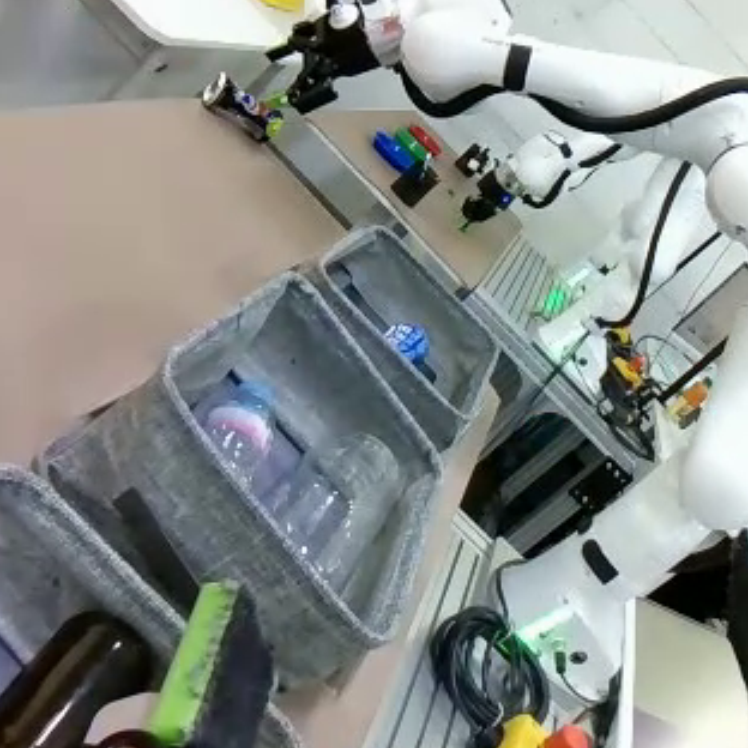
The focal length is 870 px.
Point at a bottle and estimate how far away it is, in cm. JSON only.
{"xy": [238, 423], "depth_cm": 68.2}
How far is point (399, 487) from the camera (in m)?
0.750
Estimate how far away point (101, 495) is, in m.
0.481
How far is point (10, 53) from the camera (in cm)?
196.0
